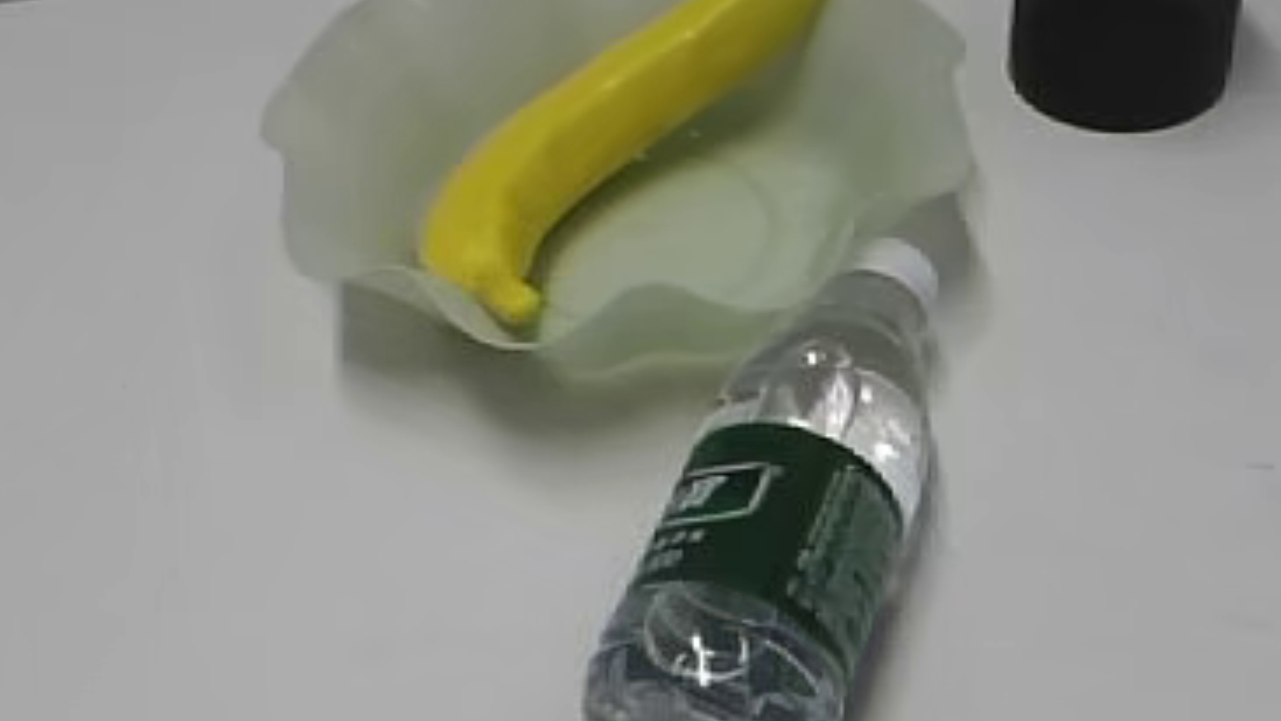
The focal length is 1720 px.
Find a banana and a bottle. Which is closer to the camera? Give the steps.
Banana: pixel (484, 232), depth ≈ 51.7 cm
Bottle: pixel (740, 628), depth ≈ 38.3 cm
Comparison: 38.3 < 51.7
Answer: bottle
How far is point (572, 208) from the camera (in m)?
0.557
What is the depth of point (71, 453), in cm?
50.4
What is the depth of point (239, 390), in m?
0.520
